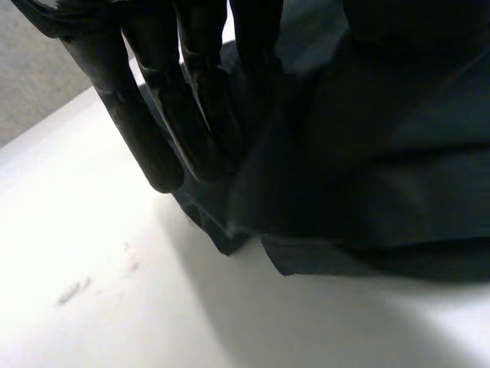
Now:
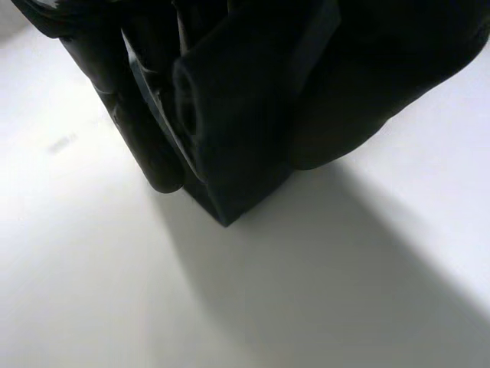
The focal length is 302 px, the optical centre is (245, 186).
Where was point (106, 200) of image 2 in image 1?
out of view
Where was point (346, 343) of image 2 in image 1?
out of view
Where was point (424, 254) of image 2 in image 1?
out of view
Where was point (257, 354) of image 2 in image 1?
out of view
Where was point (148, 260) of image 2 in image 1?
out of view
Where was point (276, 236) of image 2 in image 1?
out of view
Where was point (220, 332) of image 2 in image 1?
out of view
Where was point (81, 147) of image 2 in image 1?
[99, 302]
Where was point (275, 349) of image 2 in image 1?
out of view
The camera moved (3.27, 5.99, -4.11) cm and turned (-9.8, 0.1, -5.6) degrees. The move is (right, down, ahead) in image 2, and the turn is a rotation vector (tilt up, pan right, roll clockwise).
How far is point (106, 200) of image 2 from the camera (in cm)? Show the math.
Same point in image 1: out of view, so can't triangulate
Depth by eye ≈ 18.5 cm
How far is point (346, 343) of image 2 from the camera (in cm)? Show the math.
Same point in image 1: out of view, so can't triangulate
Depth by eye ≈ 12.5 cm
